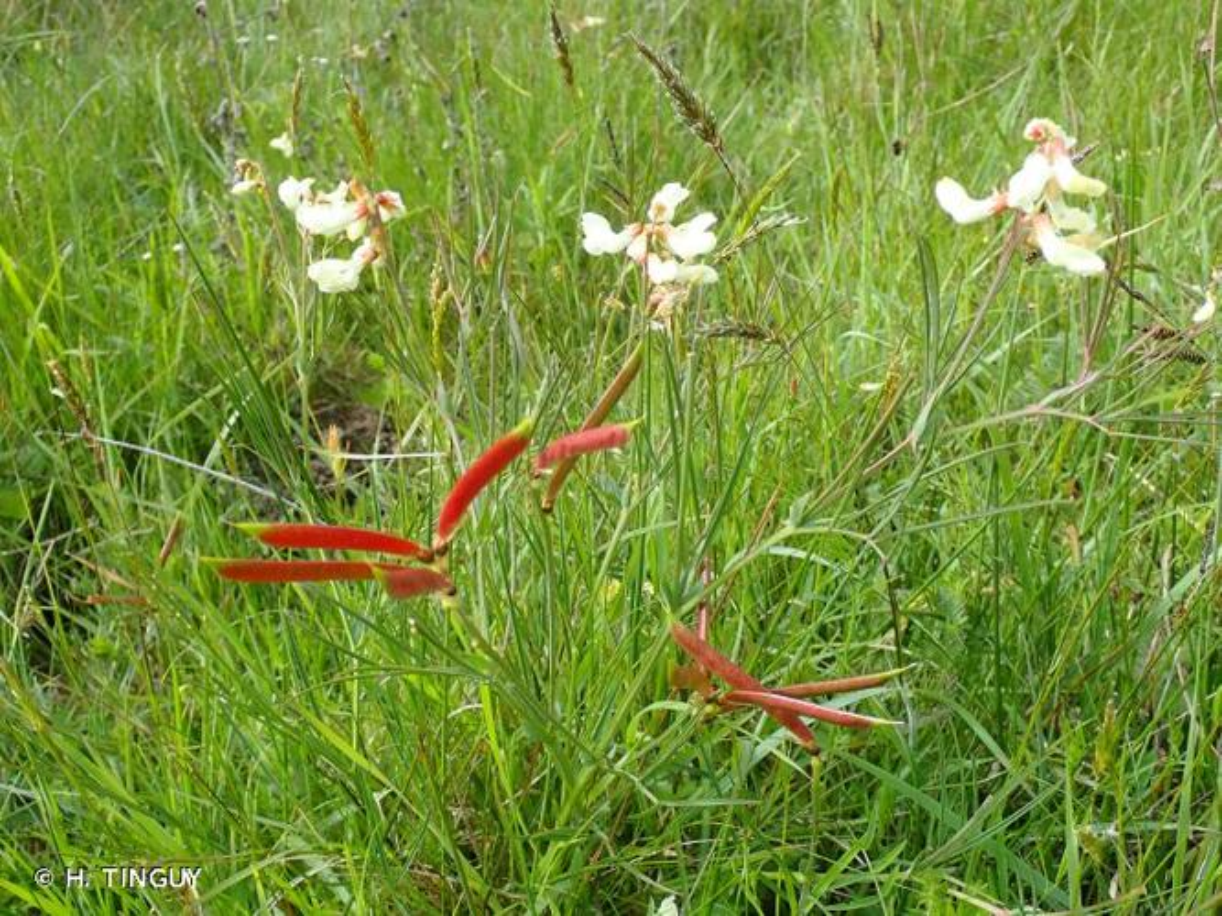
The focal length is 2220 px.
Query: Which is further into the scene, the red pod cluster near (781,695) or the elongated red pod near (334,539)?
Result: red pod cluster
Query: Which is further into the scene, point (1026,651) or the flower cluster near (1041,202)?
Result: point (1026,651)
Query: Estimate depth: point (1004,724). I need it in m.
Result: 0.719
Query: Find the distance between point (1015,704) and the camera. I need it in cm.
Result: 70.6
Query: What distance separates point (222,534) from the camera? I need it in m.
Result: 0.889
